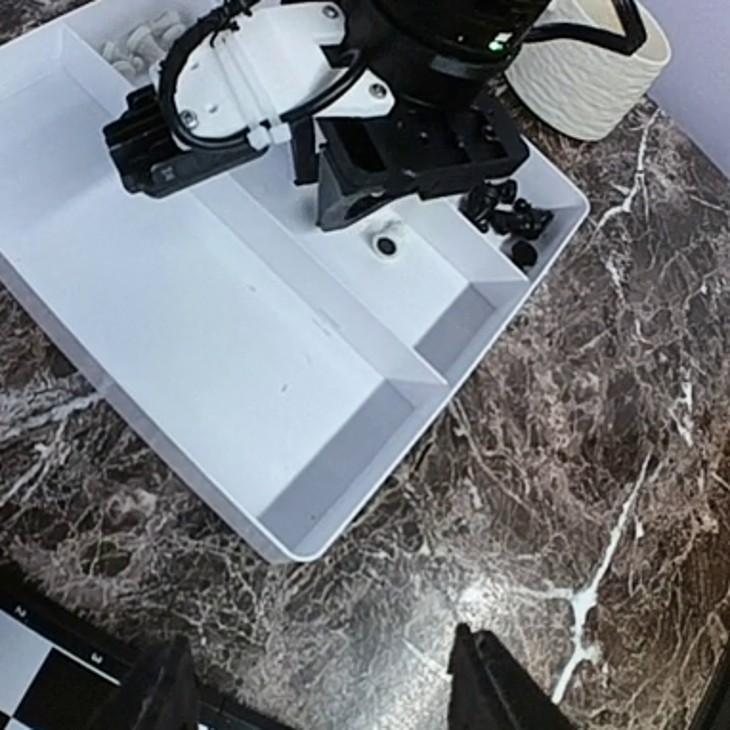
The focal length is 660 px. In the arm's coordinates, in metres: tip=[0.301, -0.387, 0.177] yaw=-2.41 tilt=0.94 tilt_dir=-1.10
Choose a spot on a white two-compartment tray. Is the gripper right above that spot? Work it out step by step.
White two-compartment tray: pixel (279, 358)
Going straight down, the gripper lands at: (187, 642)
Gap right in the picture ≈ 0.036 m
Gap up in the picture ≈ 0.122 m
Picture right, in the arm's axes = (cos(yaw), sin(yaw)) = (cos(-2.41), sin(-2.41)) = (-0.744, -0.668)
Picture up, in the arm's axes = (-sin(yaw), cos(yaw)) = (0.668, -0.744)
Move = gap right · picture right + gap up · picture up = 0.036 · (-0.744, -0.668) + 0.122 · (0.668, -0.744) = (0.055, -0.115) m
Target = tip + move = (0.301, -0.387) + (0.055, -0.115) = (0.356, -0.502) m
Length of the move = √(0.055² + (-0.115)²) = 0.127 m
Lined up (within 0.02 m)? 0.127 ≥ 0.02, so no
